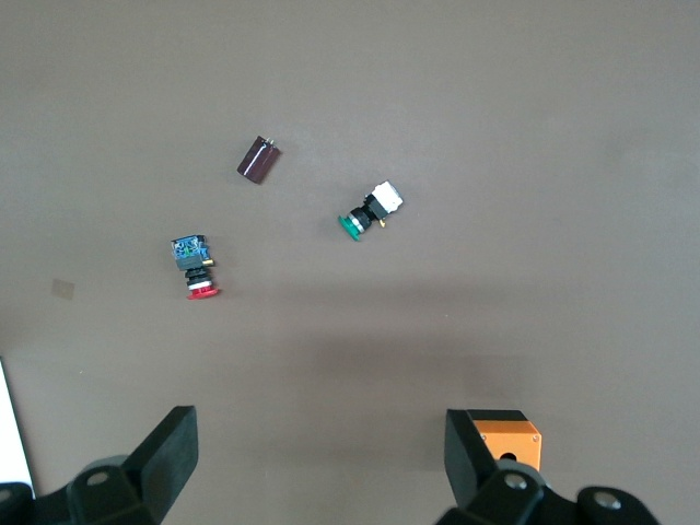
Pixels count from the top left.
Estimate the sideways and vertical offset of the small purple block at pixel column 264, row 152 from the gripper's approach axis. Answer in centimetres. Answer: To line the gripper up with the small purple block at pixel column 264, row 152 in its own frame, it should move 9.3 centimetres to the left and 15.4 centimetres up.
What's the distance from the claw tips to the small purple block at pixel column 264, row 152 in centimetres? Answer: Around 41.1 centimetres to the small purple block at pixel column 264, row 152.
